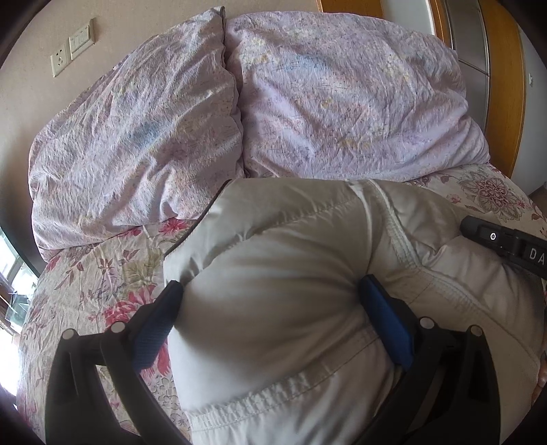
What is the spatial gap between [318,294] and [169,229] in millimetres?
264

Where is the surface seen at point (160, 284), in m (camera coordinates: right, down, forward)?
(-0.131, 0.071, 0.214)

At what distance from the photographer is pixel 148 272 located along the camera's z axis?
0.755 ft

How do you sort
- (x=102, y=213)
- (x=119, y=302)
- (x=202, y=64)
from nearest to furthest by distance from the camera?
1. (x=119, y=302)
2. (x=202, y=64)
3. (x=102, y=213)

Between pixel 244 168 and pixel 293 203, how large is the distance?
0.208 meters

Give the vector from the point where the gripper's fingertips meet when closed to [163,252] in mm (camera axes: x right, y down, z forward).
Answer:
(-146, 4, 123)

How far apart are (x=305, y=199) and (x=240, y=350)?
88 millimetres

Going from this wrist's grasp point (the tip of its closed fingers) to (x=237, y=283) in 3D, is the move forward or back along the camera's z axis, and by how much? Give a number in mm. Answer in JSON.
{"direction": "back", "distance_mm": 32}

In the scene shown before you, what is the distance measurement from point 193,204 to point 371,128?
281 millimetres

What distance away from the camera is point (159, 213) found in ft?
0.956

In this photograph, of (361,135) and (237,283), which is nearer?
(237,283)

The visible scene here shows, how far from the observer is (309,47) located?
229mm

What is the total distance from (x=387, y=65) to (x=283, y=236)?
32.6 centimetres

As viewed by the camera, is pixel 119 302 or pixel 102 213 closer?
pixel 119 302

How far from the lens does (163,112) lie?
241mm

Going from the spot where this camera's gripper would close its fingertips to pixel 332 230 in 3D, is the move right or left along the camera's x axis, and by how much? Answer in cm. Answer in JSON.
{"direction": "right", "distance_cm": 3.3}

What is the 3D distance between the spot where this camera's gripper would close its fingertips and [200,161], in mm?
202

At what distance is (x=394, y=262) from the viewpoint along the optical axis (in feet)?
0.362

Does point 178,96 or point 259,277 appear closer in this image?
point 259,277

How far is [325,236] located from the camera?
10.9 centimetres

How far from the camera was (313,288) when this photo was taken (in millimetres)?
96

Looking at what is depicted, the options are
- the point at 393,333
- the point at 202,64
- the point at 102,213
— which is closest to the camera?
the point at 393,333

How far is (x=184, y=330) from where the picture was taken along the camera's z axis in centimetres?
9.4

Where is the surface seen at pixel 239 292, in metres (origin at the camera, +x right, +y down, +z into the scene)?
(-0.016, 0.033, 0.096)

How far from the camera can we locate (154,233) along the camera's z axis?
0.287 m

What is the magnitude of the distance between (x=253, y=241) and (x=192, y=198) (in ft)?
0.630

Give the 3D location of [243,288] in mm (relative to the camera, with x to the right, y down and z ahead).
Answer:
(-14, 31, 97)
